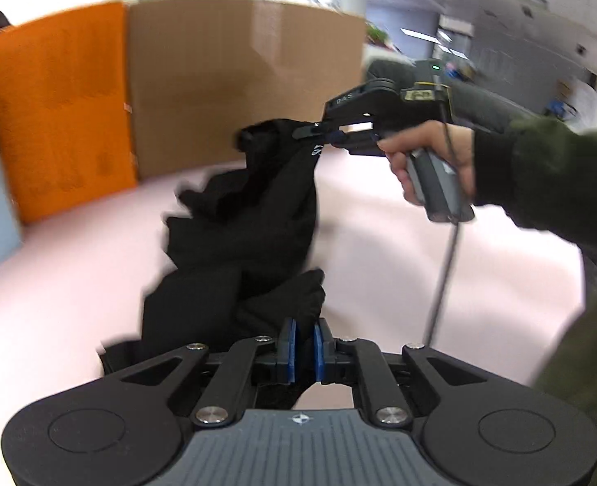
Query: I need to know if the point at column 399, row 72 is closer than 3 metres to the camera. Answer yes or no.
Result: yes
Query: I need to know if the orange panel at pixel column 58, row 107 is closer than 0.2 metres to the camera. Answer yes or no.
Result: no
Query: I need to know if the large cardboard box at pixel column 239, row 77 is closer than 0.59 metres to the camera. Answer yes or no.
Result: yes
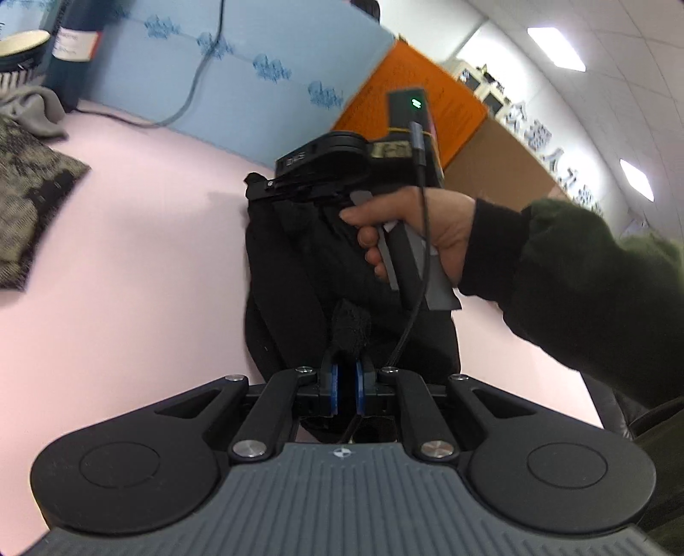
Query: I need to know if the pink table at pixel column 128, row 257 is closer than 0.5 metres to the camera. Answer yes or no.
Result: yes
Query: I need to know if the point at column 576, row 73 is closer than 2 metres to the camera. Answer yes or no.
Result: no
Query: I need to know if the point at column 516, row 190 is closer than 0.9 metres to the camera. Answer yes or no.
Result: yes
